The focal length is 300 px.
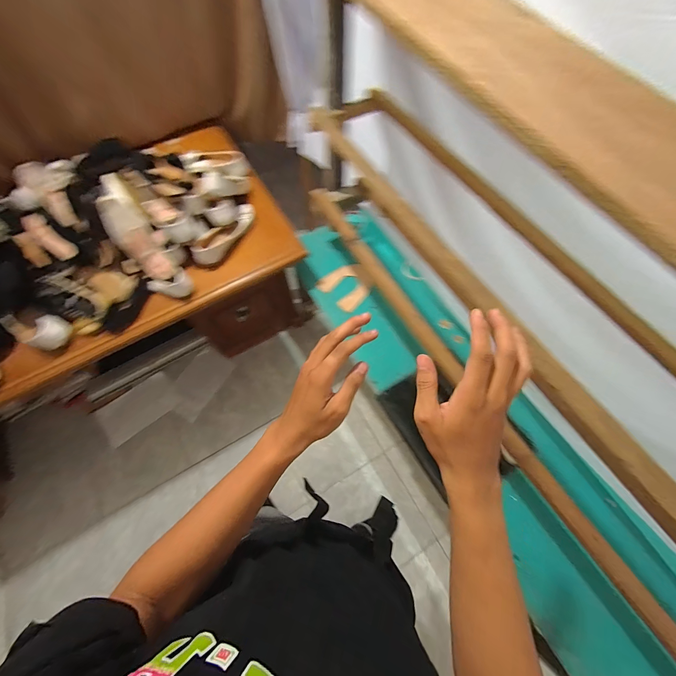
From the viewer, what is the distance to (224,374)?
151.4 cm

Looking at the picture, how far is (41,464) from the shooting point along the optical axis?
1338mm

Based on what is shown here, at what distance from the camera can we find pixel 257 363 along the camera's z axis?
1566mm

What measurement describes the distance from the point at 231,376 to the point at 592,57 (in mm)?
1537

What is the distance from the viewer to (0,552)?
1.223 m

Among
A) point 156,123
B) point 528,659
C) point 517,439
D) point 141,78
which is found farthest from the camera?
point 156,123

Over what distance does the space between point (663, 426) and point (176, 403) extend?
5.551 ft

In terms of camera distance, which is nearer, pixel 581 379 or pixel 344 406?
pixel 344 406

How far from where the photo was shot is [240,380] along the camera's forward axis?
5.063 ft

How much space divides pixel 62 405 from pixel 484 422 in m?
1.806

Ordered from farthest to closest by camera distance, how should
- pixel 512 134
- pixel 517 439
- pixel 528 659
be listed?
pixel 517 439 > pixel 512 134 > pixel 528 659

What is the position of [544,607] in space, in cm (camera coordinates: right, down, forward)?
(48.6, 63.4, 70.4)

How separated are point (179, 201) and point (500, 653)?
1.066 meters

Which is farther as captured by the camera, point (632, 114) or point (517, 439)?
point (517, 439)

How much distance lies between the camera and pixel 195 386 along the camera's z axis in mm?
1494

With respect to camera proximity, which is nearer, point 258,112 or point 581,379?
point 581,379

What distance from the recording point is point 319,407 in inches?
13.37

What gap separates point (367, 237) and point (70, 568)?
1694 mm

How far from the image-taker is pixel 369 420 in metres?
1.418

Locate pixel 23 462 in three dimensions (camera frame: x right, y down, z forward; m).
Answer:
(-1.383, 0.549, 1.319)

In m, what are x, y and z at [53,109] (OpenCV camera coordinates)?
(-0.954, -0.766, 1.005)

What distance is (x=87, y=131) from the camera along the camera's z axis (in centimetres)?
111.0

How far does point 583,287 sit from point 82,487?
1947 millimetres
